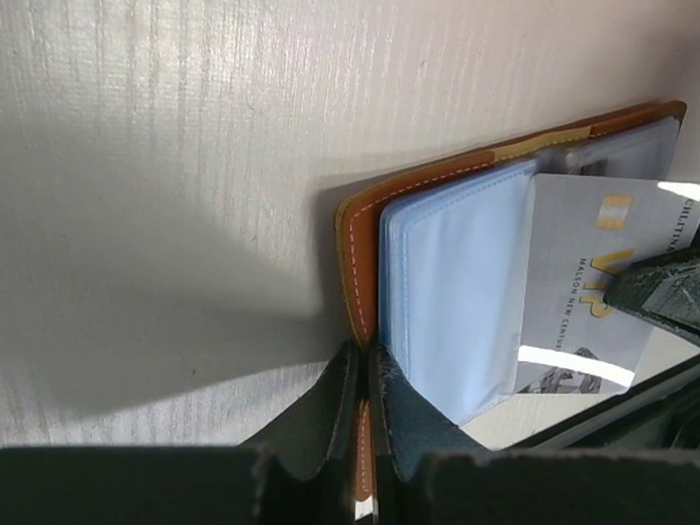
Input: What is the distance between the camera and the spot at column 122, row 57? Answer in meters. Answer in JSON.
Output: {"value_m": 0.090}
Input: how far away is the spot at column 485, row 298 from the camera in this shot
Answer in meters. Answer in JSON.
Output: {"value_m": 0.160}
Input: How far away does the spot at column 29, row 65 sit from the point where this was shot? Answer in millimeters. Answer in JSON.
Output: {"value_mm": 84}
